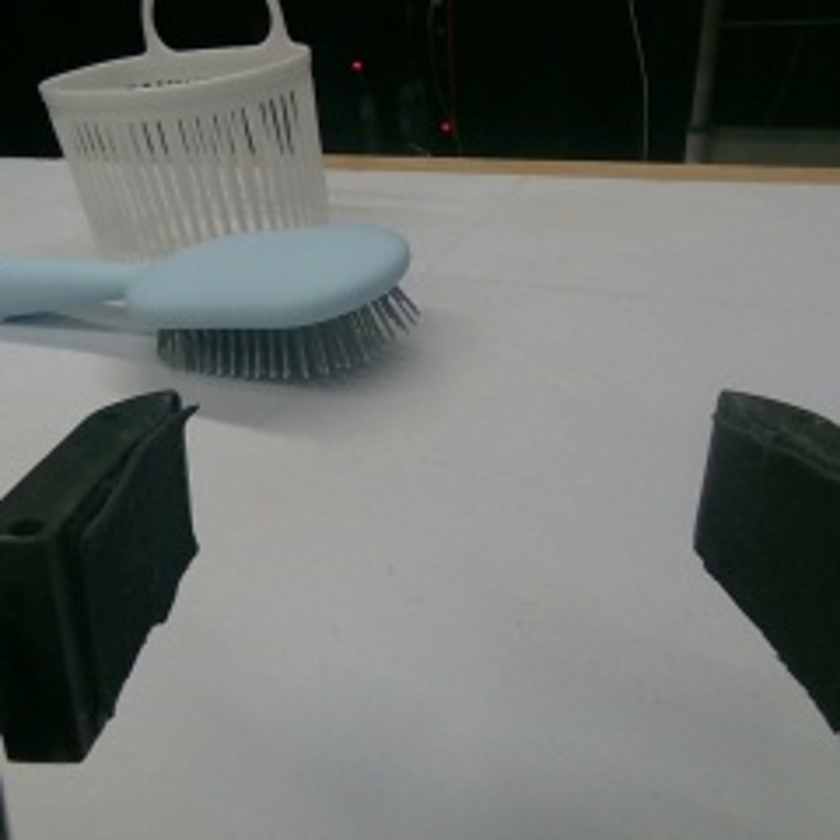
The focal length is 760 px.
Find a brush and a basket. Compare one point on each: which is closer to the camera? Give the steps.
Brush: pixel (274, 306), depth ≈ 25.1 cm
Basket: pixel (187, 127), depth ≈ 31.7 cm
Compare the depths: 25.1 < 31.7
Closer: brush
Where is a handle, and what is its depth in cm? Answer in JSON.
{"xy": [15, 285], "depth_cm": 34.0}
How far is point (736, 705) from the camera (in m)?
0.154
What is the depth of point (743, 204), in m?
0.382
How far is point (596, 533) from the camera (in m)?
0.200
